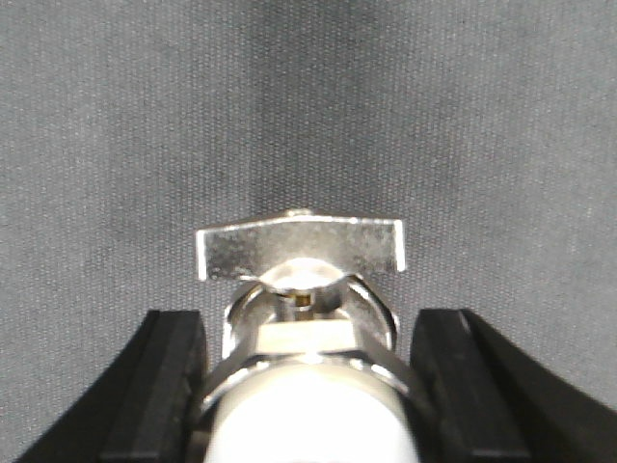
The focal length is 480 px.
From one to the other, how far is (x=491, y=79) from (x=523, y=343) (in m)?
0.106

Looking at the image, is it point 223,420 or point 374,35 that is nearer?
point 223,420

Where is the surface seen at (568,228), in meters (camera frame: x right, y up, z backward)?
(0.102, -0.005, -0.188)

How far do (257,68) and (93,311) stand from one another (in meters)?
0.125

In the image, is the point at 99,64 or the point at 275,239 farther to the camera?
the point at 99,64

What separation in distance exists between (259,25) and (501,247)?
129mm

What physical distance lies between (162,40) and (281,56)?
0.048m

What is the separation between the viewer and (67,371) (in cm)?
21.2

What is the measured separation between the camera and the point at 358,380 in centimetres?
8.6

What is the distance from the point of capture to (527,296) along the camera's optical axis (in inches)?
7.59

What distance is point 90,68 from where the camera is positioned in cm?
19.3

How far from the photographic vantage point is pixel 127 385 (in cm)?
8.3

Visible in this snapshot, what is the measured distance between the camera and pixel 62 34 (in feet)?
0.625

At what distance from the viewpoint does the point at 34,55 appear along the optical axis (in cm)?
19.3

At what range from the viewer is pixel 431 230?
0.191 m

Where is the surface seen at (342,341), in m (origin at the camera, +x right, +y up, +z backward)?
(0.007, -0.024, -0.091)

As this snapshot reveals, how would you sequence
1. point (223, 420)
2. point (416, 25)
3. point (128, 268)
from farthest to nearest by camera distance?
point (128, 268)
point (416, 25)
point (223, 420)

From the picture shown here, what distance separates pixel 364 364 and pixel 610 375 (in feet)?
0.527

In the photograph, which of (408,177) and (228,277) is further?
(408,177)

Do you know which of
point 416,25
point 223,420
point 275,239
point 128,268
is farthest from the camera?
point 128,268

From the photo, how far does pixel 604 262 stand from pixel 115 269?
0.655 ft

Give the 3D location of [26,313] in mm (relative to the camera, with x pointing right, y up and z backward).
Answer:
(-123, -43, -210)

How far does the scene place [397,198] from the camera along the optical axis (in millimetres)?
190
